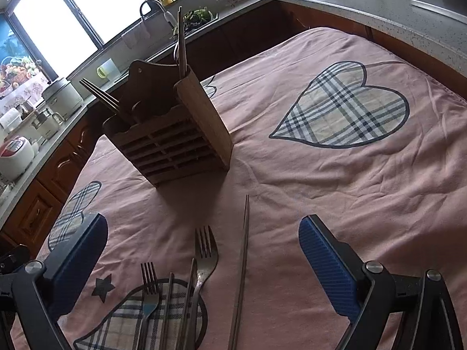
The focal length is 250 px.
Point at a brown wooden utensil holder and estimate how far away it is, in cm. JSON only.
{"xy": [186, 141], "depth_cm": 32.6}
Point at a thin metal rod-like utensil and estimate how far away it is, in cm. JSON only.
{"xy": [232, 340], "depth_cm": 15.8}
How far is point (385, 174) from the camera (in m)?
0.187
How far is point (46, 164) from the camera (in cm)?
115.8
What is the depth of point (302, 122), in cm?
32.3
